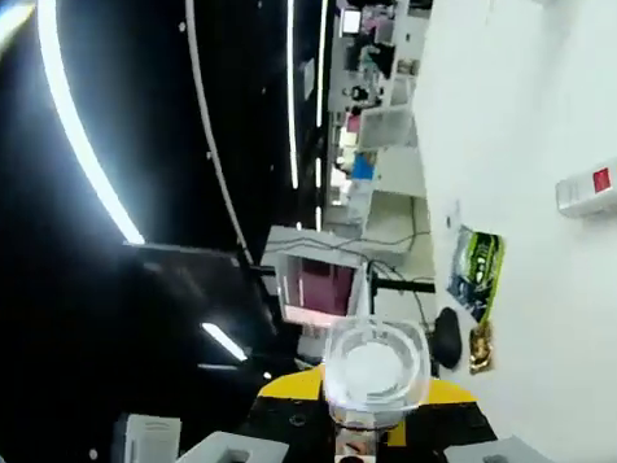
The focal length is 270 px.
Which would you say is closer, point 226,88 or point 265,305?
point 265,305

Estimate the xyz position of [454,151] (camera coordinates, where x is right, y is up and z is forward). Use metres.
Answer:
(0.274, 0.161, 0.461)

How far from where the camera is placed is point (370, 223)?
144.03 inches

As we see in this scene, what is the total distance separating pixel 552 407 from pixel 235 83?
12.970 feet

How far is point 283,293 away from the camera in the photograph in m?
0.82

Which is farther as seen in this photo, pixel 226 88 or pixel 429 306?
pixel 226 88

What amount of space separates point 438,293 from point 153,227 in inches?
108.39

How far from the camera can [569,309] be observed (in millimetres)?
132

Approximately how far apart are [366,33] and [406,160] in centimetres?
294.4

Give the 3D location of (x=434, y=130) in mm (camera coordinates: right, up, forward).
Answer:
(313, 268, 620)

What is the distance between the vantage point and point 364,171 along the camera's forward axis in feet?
9.85

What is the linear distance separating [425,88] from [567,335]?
2.826 feet

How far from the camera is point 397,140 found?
1937 mm

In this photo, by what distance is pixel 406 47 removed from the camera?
5.751 feet

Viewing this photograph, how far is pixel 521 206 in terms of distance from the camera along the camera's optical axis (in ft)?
0.74

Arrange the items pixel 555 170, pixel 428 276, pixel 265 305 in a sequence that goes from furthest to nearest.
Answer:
1. pixel 428 276
2. pixel 265 305
3. pixel 555 170

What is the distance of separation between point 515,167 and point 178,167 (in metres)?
3.02

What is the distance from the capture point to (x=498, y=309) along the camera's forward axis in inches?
9.74

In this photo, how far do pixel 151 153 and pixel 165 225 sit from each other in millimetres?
773

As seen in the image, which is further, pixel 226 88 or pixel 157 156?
pixel 226 88

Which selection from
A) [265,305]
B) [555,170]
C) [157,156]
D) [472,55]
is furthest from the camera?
[157,156]

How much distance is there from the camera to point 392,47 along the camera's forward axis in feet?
6.66

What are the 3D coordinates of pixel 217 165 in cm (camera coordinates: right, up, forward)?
(-116.2, 82.0, 324.3)
